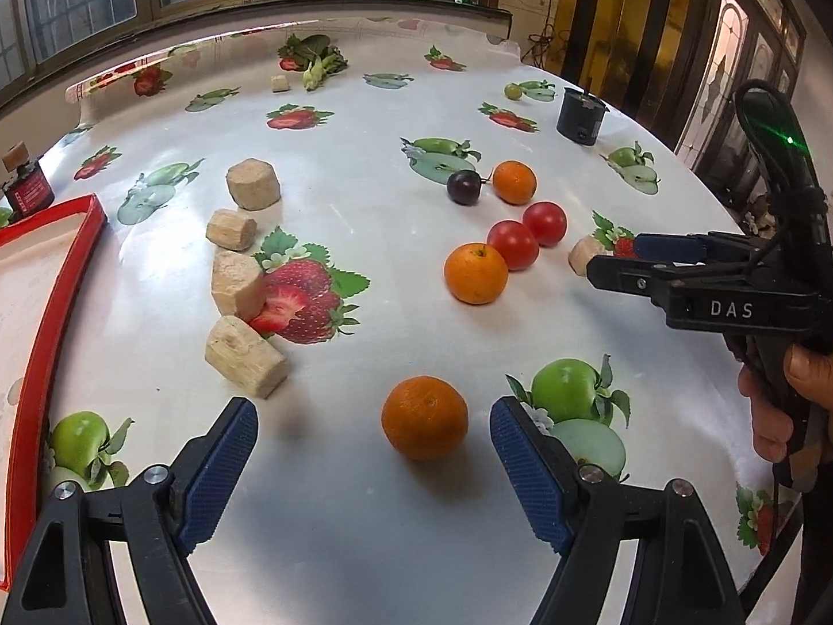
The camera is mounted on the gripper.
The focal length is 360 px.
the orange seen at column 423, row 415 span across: 1.3 inches
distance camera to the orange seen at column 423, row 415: 5.0 inches
